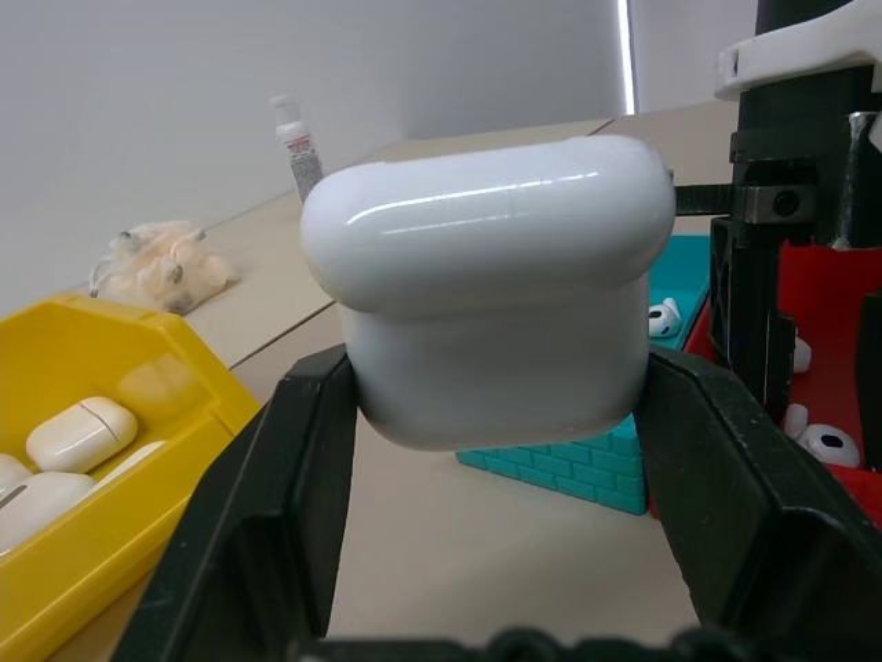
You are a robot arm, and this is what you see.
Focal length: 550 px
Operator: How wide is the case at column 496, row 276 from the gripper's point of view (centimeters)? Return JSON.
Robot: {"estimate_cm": 4.7}
